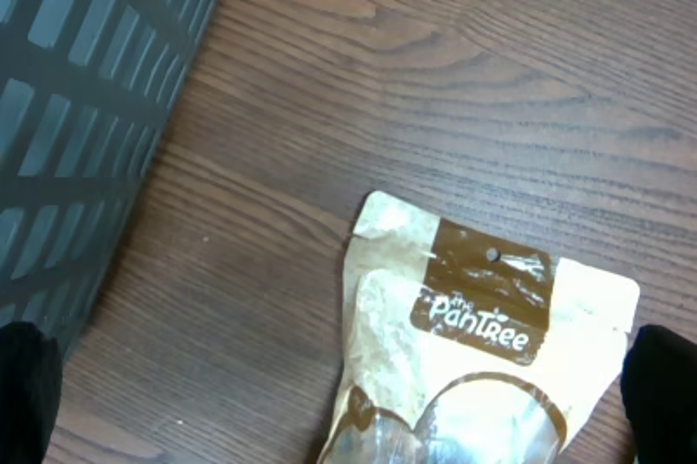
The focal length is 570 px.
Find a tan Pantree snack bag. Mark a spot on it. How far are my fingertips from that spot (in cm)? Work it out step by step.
Where the fingertips would meet: pixel (316, 357), depth ~ 9.5 cm
Tan Pantree snack bag: pixel (487, 327), depth ~ 29.9 cm
Ahead = object depth - fingertip depth = 29.9 - 9.5 = 20.4 cm
Right of the fingertips ~ 8.9 cm
Down from the fingertips ~ 5.6 cm
Distance = sqrt(ahead**2 + right**2 + down**2) = sqrt(20.4**2 + 8.9**2 + 5.6**2) = 23.0 cm
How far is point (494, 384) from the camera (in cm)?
29.8
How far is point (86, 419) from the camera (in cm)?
32.5
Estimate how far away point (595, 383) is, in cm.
30.0
